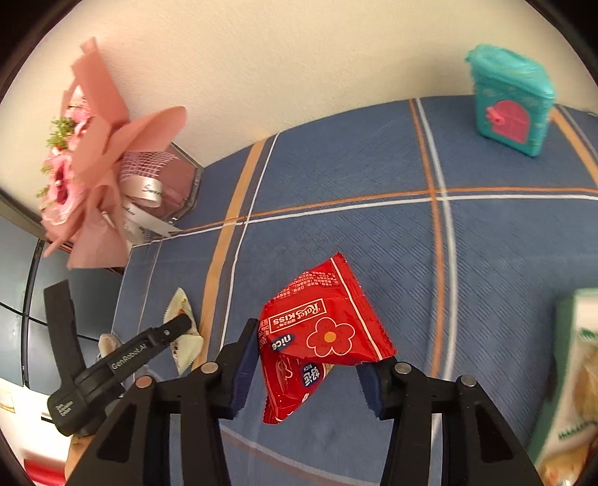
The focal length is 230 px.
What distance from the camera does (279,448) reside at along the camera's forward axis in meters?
0.140

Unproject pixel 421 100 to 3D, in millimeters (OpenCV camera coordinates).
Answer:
(137, -188, 189)

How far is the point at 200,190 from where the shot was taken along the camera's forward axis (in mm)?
345

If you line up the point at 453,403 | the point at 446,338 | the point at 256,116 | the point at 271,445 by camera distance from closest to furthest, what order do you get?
the point at 453,403 → the point at 446,338 → the point at 271,445 → the point at 256,116

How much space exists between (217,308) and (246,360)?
0.501ft

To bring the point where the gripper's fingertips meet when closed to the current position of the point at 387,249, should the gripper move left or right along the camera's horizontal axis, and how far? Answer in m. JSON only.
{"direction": "right", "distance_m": 0.060}

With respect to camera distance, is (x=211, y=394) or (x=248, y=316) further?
(x=248, y=316)

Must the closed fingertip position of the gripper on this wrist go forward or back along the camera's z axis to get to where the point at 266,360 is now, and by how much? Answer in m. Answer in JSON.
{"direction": "back", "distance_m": 0.027}

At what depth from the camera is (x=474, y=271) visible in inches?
4.70

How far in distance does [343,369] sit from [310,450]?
0.072m

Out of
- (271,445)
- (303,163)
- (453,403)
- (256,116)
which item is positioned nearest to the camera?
(453,403)

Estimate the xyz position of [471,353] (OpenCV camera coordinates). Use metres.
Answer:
(0.104, 0.055, 0.105)

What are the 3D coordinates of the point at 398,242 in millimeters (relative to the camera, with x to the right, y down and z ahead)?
(68, -15, 154)

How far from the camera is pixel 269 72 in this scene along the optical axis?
199 mm

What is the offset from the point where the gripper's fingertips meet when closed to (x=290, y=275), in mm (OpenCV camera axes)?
(-11, -27, 62)

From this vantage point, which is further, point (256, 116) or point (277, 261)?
point (256, 116)

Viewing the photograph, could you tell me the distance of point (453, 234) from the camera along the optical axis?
0.134 m

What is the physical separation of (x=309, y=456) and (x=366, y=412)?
59 millimetres

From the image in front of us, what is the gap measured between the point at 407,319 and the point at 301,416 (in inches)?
4.10

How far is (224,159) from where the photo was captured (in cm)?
34.4

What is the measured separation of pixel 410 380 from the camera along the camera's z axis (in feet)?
0.217

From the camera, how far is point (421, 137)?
0.567 ft

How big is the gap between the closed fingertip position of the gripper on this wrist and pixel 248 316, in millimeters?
86

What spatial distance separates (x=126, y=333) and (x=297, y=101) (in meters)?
0.489

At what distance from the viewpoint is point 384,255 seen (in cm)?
15.6

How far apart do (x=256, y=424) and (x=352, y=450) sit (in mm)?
83

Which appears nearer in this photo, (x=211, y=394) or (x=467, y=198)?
(x=211, y=394)
